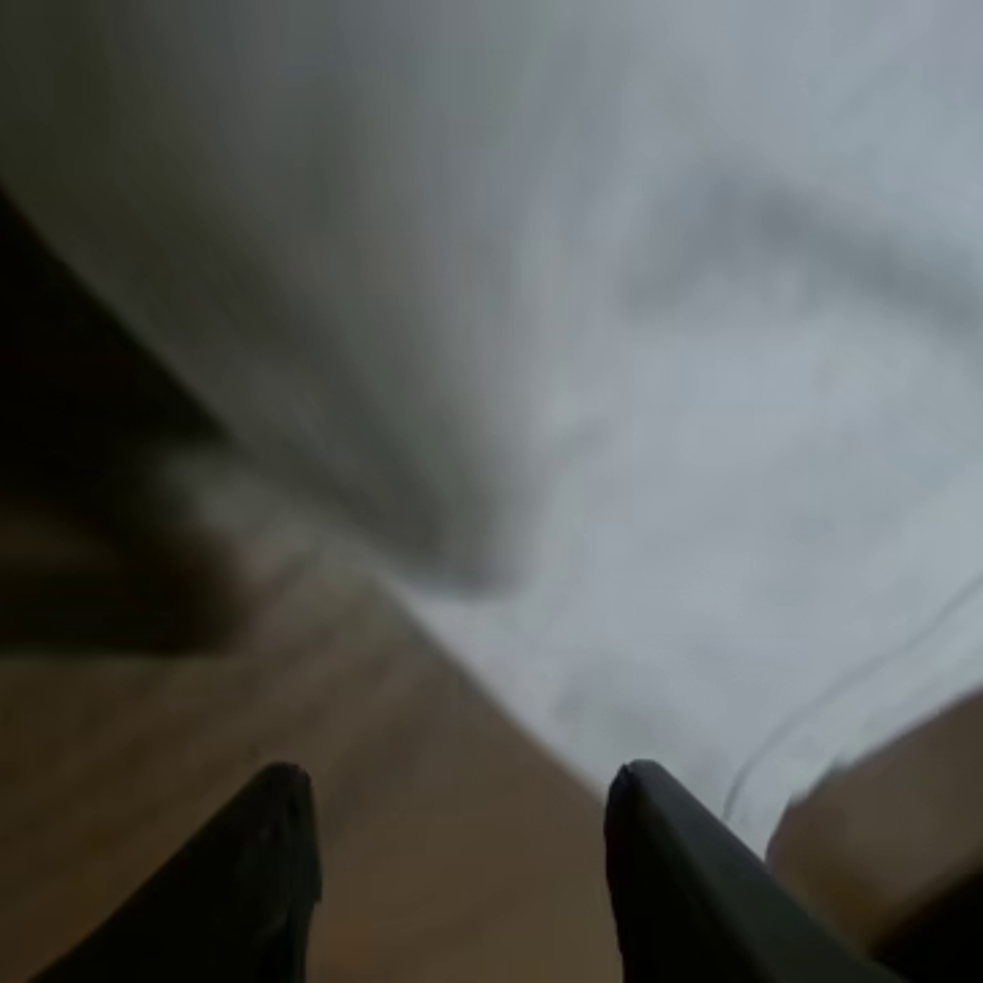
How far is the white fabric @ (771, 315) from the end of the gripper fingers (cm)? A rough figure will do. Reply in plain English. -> Looks like 7 centimetres.
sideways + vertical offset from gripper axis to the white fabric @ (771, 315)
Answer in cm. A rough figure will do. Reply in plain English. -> Move 4 centimetres right and 4 centimetres up.
